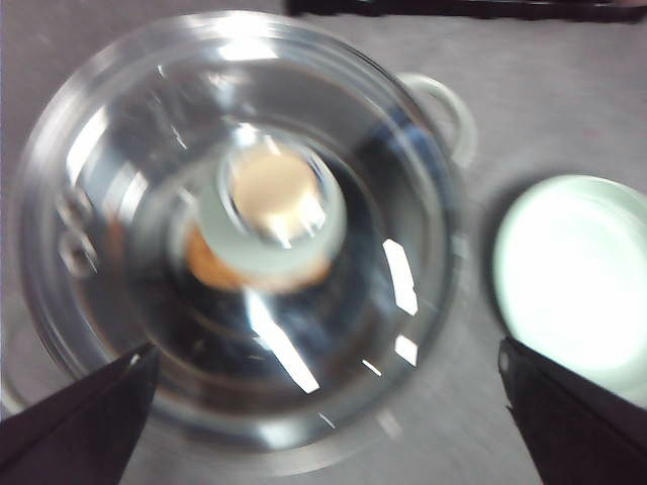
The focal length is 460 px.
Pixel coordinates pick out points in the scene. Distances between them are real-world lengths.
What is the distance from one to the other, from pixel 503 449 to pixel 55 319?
35.6cm

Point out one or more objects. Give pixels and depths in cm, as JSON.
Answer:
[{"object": "lid knob", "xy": [273, 192], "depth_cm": 20.0}]

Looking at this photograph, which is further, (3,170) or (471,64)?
(471,64)

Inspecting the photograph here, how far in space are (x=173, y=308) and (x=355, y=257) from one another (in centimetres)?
14.1

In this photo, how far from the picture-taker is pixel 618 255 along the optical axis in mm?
454

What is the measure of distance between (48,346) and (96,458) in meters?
0.17

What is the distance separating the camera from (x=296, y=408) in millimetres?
257

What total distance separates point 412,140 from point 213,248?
15.0cm

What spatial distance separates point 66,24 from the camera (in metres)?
0.40

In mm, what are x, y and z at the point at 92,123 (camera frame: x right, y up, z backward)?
(-131, 64, -249)

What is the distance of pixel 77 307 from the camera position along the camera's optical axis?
0.24m

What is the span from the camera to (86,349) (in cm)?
23.7

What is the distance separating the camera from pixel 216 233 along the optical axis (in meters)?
0.22

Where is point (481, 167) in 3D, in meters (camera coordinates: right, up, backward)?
(0.141, 0.072, -0.446)

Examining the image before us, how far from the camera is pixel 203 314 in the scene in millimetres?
334

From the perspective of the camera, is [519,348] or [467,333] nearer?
[519,348]

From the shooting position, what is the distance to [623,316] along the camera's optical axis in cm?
44.0

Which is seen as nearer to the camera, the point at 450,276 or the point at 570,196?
the point at 450,276
